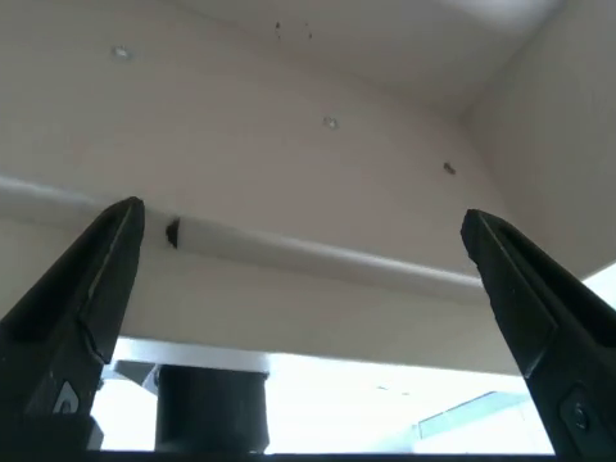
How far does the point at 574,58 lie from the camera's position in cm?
20.5

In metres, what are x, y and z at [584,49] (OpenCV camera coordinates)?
(0.126, -0.083, 0.201)

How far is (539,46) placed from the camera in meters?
0.23

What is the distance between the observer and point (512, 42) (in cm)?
23.9

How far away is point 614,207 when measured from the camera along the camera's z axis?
182mm

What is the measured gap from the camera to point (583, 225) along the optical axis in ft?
0.62

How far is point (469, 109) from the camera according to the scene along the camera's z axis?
0.879 feet

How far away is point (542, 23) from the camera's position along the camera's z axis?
227 millimetres

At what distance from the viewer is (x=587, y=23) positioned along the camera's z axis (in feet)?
0.66

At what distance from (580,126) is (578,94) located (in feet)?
0.05

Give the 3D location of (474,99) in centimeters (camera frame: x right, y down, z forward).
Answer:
(10.1, -8.1, 26.4)

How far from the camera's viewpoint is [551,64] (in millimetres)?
217

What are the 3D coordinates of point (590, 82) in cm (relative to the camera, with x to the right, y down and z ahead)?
(12.6, -6.6, 19.5)

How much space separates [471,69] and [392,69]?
0.152 ft
